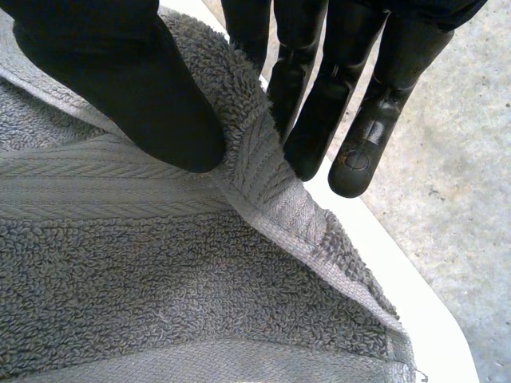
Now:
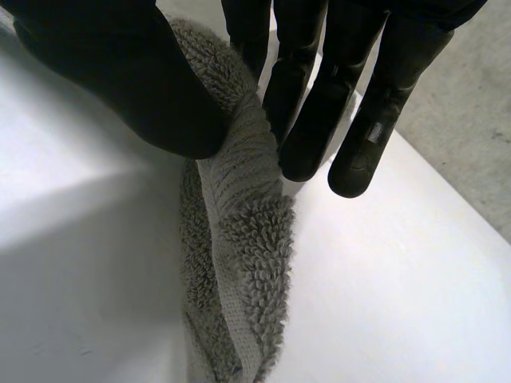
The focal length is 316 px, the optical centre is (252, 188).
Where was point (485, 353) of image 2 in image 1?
out of view
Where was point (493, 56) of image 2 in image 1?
[435, 117]
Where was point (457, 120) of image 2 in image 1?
[399, 173]
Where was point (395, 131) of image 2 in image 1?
hidden
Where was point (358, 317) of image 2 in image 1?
out of view
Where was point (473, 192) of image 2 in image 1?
[408, 244]
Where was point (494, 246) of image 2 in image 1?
[425, 301]
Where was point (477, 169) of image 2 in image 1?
[414, 222]
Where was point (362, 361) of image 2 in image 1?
out of view
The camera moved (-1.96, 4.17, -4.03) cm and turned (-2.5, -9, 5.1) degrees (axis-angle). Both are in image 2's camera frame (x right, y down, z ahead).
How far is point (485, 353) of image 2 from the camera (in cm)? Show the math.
In image 1: out of view, so can't triangulate
Depth: about 37.1 cm
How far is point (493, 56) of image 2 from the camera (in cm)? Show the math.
In image 1: (435, 117)
Lens distortion: small
Without the rotation = (435, 117) rotated by (2.5, 9, -5.1) degrees = (503, 73)
Parallax in y = 73 - 56 = 17 px
Pixels from centre = 73 - 188 = -115 px
Depth = (focal length * move down - pixels from centre * move ahead) / parallax = (316 * 4.17 - (-115) * (-4.03)) / 17 = (1317.72 - 463.45) / 17 = 854.27 / 17 = 50.3 cm
